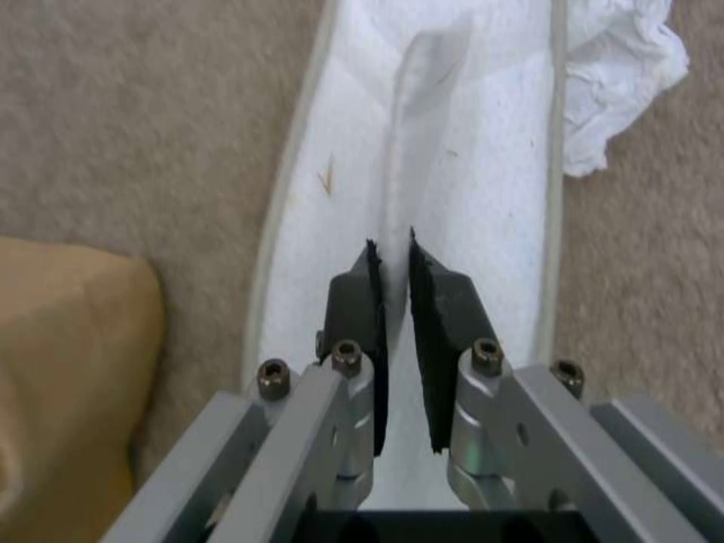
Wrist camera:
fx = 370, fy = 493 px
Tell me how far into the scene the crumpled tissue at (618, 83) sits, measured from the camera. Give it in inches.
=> 5.9in
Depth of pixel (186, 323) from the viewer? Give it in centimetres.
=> 14.7cm
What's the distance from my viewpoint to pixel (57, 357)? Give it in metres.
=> 0.088m
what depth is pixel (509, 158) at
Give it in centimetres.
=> 14.7cm
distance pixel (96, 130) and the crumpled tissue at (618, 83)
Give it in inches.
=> 8.9in
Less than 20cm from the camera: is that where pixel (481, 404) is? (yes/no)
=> yes
